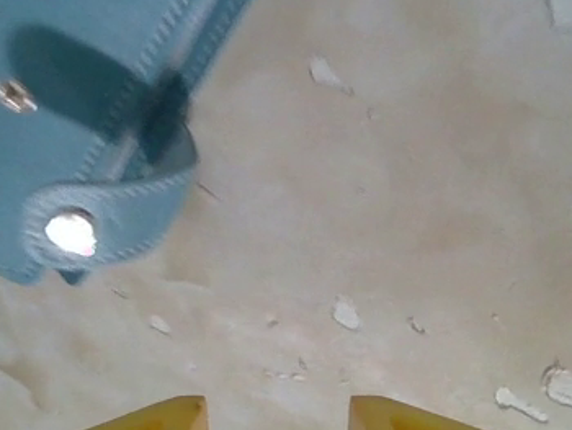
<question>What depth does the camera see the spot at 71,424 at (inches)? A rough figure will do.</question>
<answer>8 inches</answer>
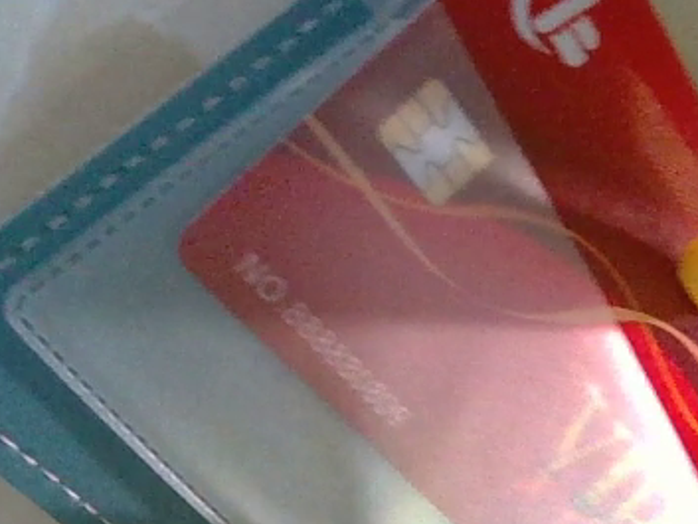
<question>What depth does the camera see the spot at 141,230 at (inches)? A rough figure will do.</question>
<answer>3 inches</answer>
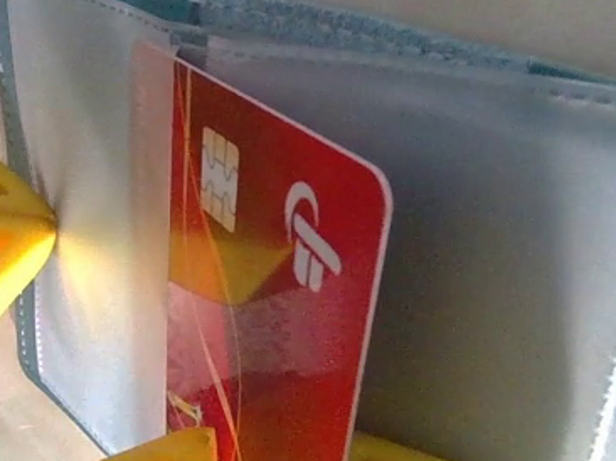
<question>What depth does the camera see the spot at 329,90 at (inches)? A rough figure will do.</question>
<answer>3 inches</answer>
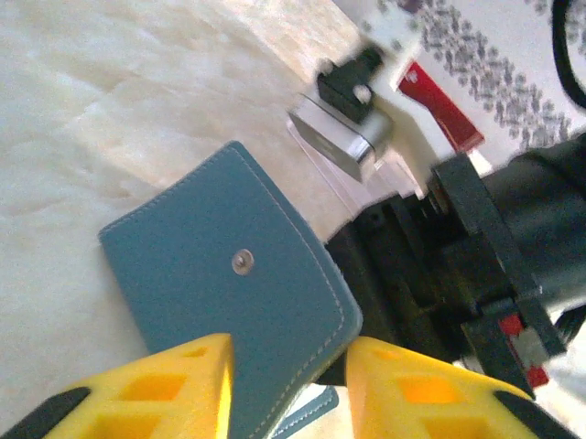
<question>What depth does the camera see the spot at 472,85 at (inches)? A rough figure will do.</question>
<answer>23 inches</answer>
